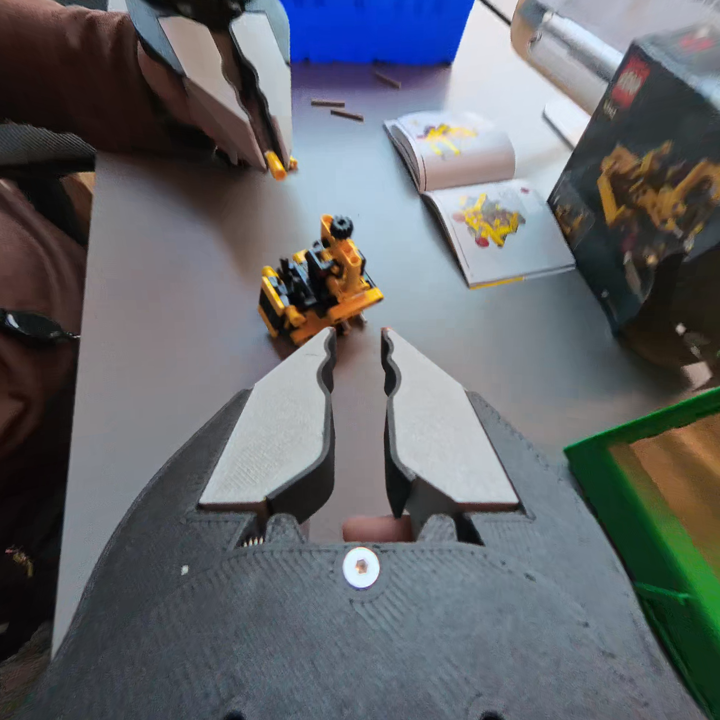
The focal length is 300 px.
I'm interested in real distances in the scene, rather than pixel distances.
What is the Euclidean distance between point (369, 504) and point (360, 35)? 52.4 cm
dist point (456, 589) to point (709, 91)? 25.8 cm
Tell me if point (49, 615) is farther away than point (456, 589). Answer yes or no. yes
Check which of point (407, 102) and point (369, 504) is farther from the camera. point (407, 102)
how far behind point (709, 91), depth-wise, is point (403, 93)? 22.1 cm
